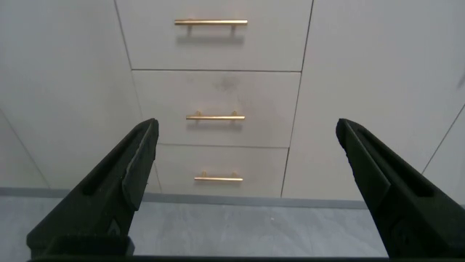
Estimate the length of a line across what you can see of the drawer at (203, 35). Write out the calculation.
Physical span: about 37.9 cm
Edge pixels: (124, 35), (306, 35)
Span in the image = 306 - 124 = 182 px
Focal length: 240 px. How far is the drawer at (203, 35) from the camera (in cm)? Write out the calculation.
Distance from the camera = focal length * physical span / span in the image = 240 * 37.9 / 182 = 50.0 cm
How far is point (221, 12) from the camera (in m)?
0.46
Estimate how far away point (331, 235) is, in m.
0.77
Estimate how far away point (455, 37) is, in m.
0.46
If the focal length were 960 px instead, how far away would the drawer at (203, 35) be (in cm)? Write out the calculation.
Distance from the camera = focal length * physical span / span in the image = 960 * 37.9 / 182 = 199.9 cm
